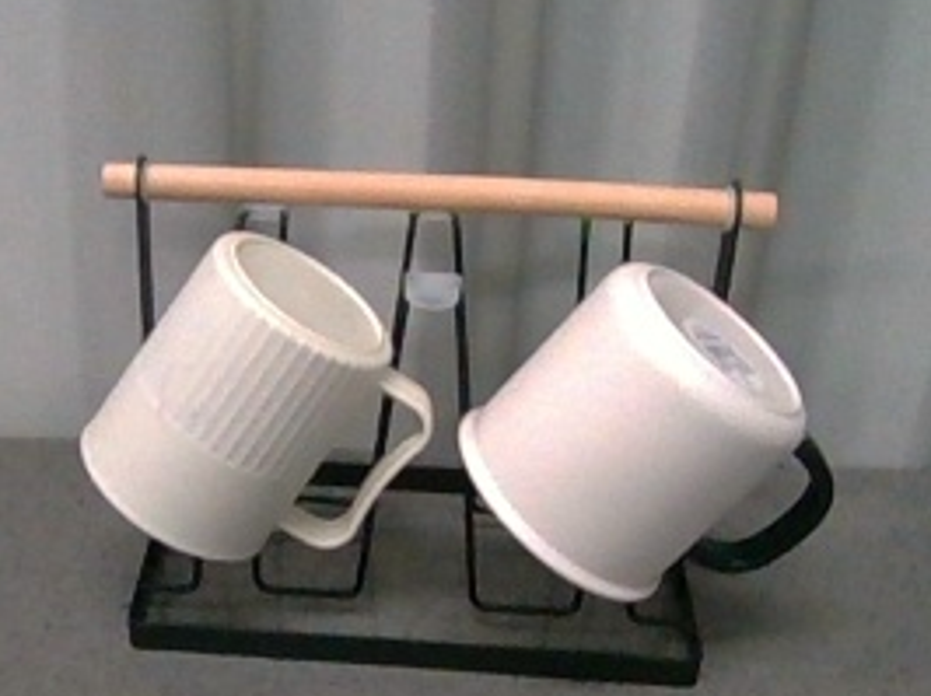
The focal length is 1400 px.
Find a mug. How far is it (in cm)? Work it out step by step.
Location: (260, 368)
Edge pixels: (174, 548), (356, 291)
Apparent size = √((356 - 174)² + (548 - 291)²) = 315 px
True size ≈ 11.6 cm
Distance from the camera = focal length × true size / apparent size = 1400 × 11.6 / 315 = 51.6 cm
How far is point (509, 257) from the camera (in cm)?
57.5
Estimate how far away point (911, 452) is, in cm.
68.8
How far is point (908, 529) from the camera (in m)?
0.64
